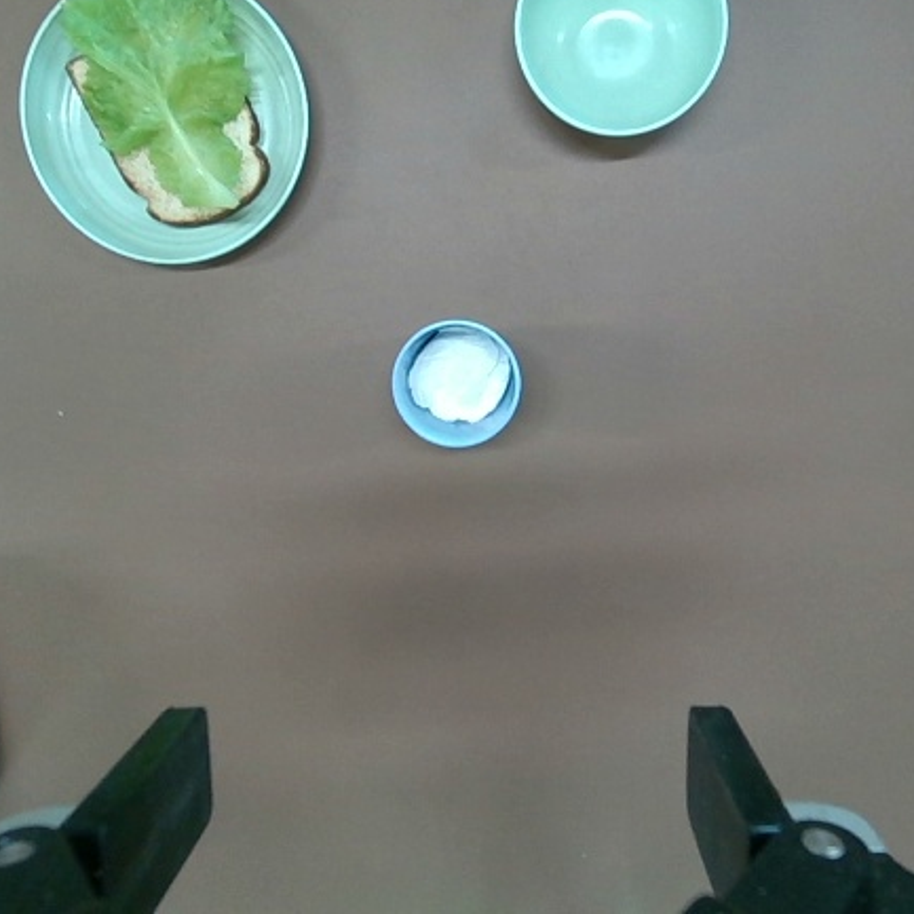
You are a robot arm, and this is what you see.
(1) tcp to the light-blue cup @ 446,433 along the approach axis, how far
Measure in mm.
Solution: Along the tool axis, the light-blue cup @ 446,433 sits beyond the tool tip by 395 mm.
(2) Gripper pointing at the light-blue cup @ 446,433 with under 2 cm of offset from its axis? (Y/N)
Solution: N
